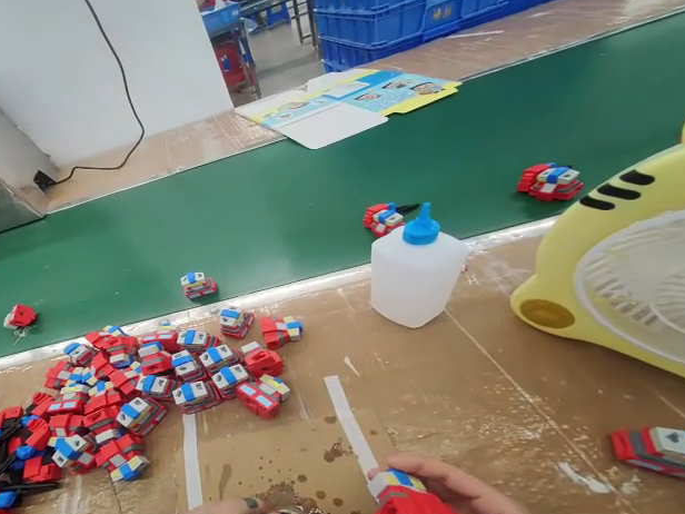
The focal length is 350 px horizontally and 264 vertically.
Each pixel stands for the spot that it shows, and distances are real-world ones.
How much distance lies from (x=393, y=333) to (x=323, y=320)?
8.3cm

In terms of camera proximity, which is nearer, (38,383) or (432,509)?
(432,509)

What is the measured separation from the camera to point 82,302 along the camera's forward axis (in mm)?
551

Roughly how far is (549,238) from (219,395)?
1.209ft

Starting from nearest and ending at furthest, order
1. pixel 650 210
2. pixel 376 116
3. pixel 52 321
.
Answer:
1. pixel 650 210
2. pixel 52 321
3. pixel 376 116

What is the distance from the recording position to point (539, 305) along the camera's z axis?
0.417 meters

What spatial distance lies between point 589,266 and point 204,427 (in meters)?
0.410

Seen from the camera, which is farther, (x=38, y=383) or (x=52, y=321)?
(x=52, y=321)

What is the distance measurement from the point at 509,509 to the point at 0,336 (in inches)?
29.32

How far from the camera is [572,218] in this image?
0.340 metres

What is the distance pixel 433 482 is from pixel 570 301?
239mm

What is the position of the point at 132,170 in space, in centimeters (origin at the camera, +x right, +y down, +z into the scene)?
(-62.5, -35.6, 96.3)

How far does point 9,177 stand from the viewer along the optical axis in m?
0.740

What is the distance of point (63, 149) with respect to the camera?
1020 millimetres

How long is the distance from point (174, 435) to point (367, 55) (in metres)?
1.559

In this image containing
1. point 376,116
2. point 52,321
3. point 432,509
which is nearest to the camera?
point 432,509

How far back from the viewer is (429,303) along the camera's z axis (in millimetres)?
419

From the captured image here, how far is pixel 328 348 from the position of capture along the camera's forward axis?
0.425 meters

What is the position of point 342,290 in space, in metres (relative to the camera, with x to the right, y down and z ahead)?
(-0.004, 0.061, 0.501)

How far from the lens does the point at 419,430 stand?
35.3 centimetres

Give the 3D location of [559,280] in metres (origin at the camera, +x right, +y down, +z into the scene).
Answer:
(0.178, 0.031, 0.383)

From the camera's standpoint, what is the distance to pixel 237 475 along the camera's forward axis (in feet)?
0.995
